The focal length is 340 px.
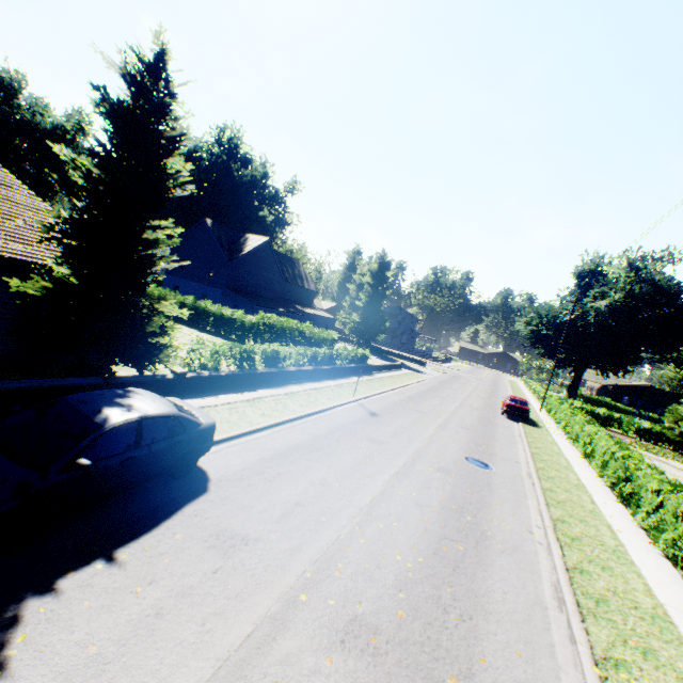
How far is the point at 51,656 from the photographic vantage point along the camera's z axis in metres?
3.73

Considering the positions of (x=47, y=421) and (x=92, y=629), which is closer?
(x=92, y=629)

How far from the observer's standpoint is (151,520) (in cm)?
610

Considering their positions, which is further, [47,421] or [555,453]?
[555,453]

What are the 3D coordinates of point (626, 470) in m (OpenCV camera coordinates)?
(11.62, 5.24, 13.91)

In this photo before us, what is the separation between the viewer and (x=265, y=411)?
1301 centimetres

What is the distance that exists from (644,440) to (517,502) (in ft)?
115

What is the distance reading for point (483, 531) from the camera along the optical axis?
28.8 feet

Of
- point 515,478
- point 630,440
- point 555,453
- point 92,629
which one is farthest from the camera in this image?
point 630,440

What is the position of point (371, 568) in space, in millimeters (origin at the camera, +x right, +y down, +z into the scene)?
(568, 4239, 6383)

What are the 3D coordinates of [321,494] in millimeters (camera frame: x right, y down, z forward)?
(-488, 3784, 8438)

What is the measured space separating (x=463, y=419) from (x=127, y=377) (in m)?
18.5

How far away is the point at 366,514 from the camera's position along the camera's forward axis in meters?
8.09

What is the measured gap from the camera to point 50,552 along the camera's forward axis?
4965 mm

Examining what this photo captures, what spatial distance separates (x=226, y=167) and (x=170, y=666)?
61454 mm

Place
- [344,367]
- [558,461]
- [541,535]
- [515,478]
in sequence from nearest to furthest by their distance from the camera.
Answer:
1. [541,535]
2. [515,478]
3. [558,461]
4. [344,367]

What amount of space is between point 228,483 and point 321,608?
3.58 meters

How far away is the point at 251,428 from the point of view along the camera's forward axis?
11.1 m

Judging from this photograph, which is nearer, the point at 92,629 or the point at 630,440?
the point at 92,629

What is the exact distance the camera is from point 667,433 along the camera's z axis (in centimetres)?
3269

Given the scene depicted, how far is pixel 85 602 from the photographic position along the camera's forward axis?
14.4 feet

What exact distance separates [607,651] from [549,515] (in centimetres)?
511

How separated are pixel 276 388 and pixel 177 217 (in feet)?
141
